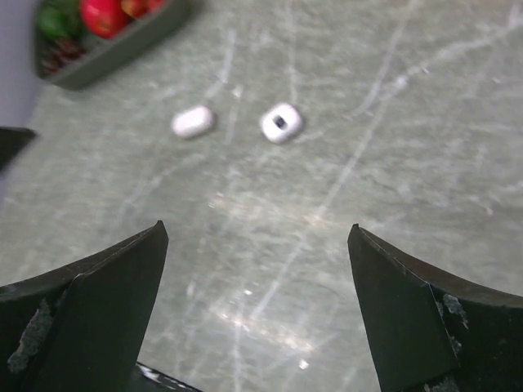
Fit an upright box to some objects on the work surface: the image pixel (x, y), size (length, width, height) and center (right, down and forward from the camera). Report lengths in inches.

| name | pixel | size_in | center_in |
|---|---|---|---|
| small white cube | [281, 123] | [2.1, 1.7, 1.0] | [1.1, -3.8, 17.2] |
| small white cube | [196, 121] | [2.7, 1.5, 0.9] | [-4.1, -4.4, 19.7] |

